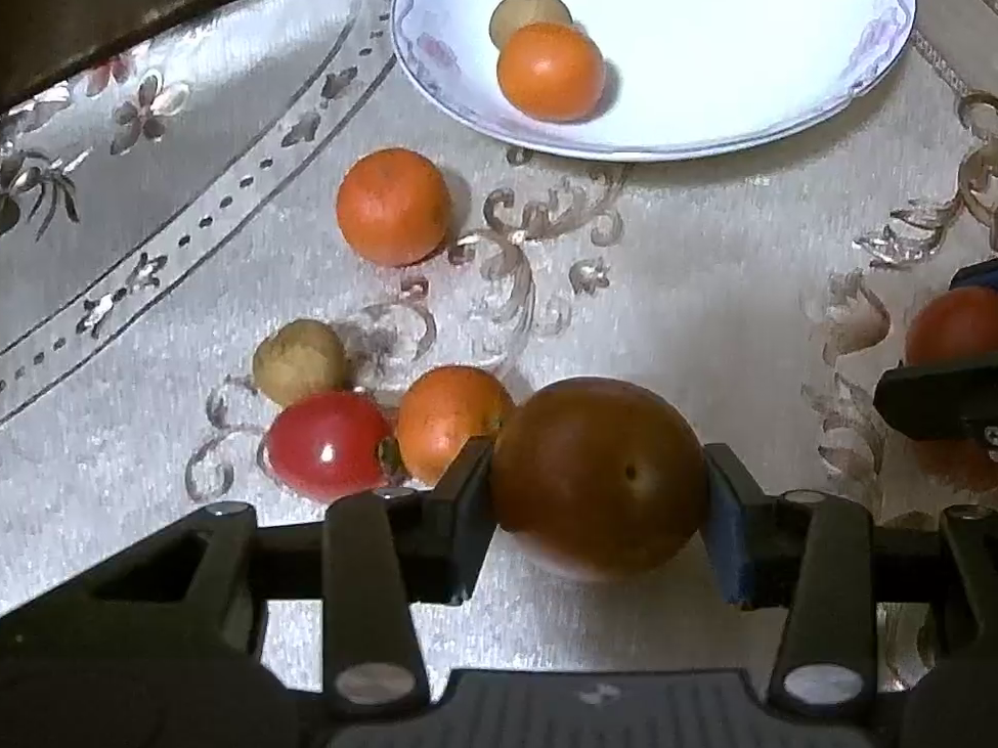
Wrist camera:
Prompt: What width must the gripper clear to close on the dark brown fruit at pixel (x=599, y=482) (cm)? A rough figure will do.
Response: I'd say 4 cm.

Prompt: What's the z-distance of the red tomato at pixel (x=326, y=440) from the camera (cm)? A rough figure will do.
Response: Close to 17 cm.

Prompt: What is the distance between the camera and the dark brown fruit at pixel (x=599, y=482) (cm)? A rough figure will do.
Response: It's 12 cm away.

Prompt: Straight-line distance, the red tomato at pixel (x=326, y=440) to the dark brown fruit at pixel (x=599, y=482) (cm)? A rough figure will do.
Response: I'd say 8 cm.

